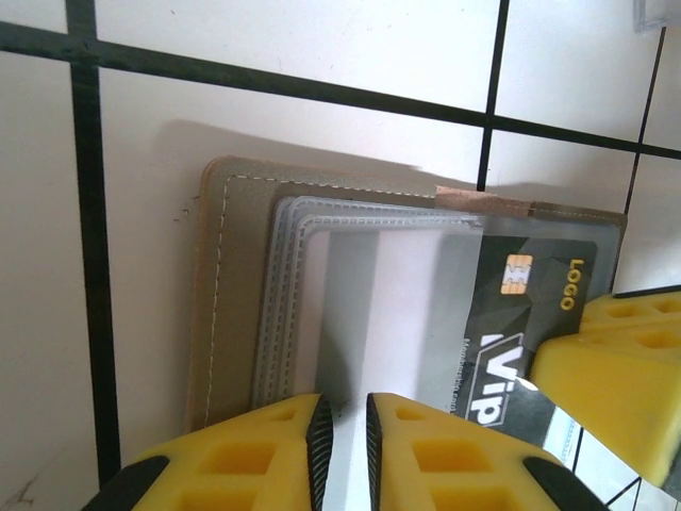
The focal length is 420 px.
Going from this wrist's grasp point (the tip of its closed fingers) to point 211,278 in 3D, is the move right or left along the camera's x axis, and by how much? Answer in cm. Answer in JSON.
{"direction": "left", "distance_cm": 2.5}

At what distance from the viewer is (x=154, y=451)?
6.5 cm

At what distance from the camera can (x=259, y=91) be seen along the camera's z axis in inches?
3.20

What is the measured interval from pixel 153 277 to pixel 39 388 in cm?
2.6

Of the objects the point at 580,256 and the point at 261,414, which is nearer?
the point at 261,414

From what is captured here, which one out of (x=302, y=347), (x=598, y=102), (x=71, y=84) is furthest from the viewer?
(x=598, y=102)

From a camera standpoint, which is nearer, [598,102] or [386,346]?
[386,346]

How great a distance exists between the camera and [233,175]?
7.5cm

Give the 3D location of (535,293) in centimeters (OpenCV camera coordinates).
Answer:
(5.6, 1.0, 11.8)

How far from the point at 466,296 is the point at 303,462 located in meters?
0.060

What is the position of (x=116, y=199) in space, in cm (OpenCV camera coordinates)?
(-3.8, -1.0, 7.2)

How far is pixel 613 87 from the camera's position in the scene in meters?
0.153

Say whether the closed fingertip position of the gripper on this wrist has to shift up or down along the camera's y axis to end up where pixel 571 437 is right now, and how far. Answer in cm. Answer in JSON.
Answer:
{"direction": "down", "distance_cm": 4.9}

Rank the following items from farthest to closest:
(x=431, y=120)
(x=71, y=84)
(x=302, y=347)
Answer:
1. (x=431, y=120)
2. (x=302, y=347)
3. (x=71, y=84)

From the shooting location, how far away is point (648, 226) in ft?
0.642

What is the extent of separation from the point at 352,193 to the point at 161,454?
0.059 meters

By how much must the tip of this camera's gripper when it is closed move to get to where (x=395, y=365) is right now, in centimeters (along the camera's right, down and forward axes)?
(1.2, -0.9, 0.6)

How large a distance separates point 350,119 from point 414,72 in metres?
0.022

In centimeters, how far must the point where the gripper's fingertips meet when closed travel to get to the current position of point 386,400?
1.4

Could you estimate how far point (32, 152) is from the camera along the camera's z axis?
0.210 ft

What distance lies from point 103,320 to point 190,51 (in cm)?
5.0

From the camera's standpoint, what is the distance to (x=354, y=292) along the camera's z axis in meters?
0.089

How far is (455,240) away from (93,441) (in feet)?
0.283

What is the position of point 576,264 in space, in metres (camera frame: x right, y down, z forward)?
(0.070, 0.002, 0.123)

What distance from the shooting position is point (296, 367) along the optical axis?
3.39 inches

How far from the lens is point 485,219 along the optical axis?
0.104m

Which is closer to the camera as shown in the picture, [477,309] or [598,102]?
[477,309]
